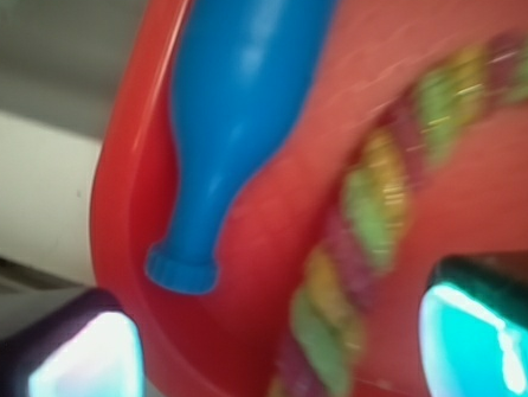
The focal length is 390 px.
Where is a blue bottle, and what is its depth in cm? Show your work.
Position in the image: (251, 65)
Edge pixels: (177, 58), (304, 100)
Apparent size = sqrt((304 - 177)^2 + (100 - 58)^2) = 134 px
Real size ≈ 3.0 cm
Distance from the camera = focal length * real size / apparent size = 390 * 3.0 / 134 = 8.7 cm
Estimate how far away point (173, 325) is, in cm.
9.5
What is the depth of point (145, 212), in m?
0.096
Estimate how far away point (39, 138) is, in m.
0.113
